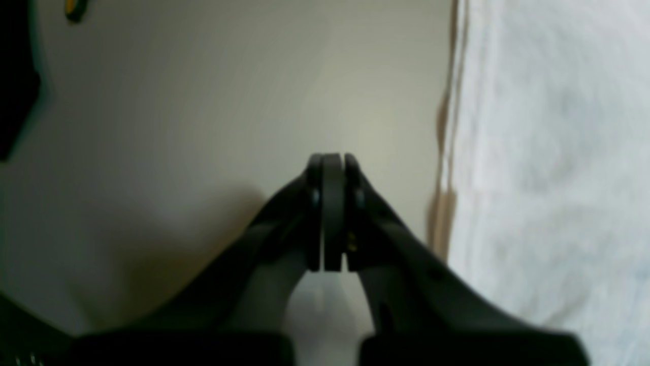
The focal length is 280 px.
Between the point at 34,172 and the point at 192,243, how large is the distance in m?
0.28

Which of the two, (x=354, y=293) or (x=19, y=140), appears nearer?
(x=354, y=293)

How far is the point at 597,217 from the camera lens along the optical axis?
0.502ft

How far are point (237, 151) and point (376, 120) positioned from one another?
0.421 feet

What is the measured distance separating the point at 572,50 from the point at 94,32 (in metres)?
0.51

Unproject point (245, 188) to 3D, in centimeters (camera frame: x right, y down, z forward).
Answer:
(-7.5, 0.2, 24.3)

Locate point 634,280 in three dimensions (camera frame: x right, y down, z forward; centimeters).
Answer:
(16.2, 5.0, 14.3)

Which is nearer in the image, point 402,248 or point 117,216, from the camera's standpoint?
point 402,248

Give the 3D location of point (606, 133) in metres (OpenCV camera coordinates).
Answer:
(0.159, -0.030, 0.156)

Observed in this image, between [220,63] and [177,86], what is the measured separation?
0.06m

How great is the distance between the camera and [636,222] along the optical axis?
14.6 cm

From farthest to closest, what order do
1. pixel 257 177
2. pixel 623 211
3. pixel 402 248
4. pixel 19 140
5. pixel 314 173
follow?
pixel 19 140 > pixel 257 177 > pixel 623 211 > pixel 314 173 > pixel 402 248

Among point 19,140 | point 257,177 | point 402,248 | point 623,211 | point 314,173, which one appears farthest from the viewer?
point 19,140

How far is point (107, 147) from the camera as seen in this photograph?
1.020 feet

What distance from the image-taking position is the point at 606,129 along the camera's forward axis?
15.7 centimetres

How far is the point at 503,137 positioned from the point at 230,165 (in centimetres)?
21.6

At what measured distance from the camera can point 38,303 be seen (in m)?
0.31

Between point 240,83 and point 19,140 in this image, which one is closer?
point 240,83

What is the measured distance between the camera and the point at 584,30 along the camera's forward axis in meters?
0.17

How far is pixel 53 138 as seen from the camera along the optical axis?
1.144 feet

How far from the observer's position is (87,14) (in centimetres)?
37.1

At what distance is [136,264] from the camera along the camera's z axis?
0.897 ft

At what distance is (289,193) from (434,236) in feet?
0.41
